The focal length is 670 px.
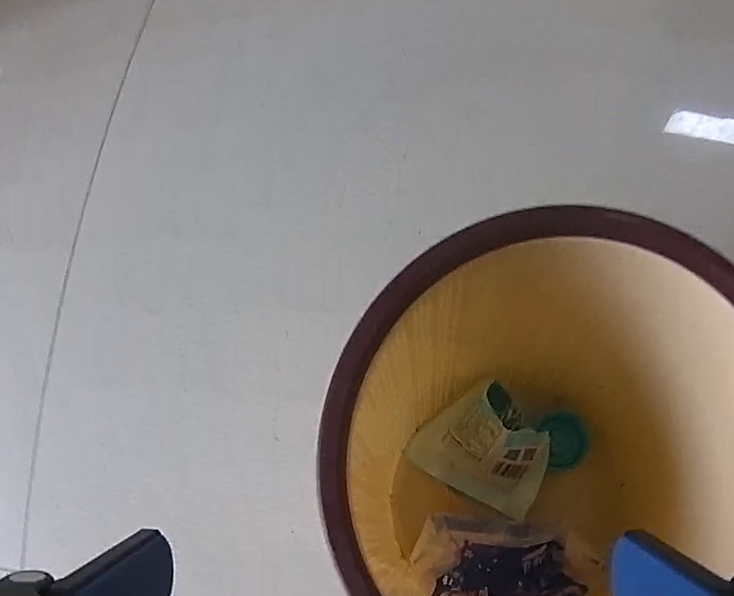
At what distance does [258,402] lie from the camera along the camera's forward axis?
545 millimetres

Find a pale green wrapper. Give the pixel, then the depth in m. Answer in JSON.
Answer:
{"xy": [478, 449], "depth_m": 0.479}

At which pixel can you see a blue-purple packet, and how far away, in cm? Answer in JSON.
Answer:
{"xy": [505, 568], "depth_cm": 44.3}

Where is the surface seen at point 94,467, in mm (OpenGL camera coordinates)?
(-239, -141, -533)

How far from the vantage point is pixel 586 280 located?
0.355m

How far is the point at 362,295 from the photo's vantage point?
0.574 meters

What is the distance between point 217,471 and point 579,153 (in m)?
0.445

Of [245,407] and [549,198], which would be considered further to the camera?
[549,198]

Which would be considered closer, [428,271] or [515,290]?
[428,271]

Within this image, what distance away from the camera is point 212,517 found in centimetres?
51.1

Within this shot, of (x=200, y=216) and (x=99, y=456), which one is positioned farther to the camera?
(x=200, y=216)

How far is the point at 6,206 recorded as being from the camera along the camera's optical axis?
64.1cm

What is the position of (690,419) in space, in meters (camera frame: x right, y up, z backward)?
(0.203, -0.072, -0.378)

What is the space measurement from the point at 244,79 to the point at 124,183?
0.165 meters

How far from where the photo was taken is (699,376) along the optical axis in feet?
1.166

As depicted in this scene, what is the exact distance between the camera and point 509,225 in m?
0.315

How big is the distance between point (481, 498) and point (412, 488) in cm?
5.6

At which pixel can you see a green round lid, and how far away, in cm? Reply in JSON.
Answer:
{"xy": [567, 439], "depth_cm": 50.4}

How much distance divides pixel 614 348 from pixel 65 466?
1.511ft

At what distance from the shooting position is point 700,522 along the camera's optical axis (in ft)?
1.191
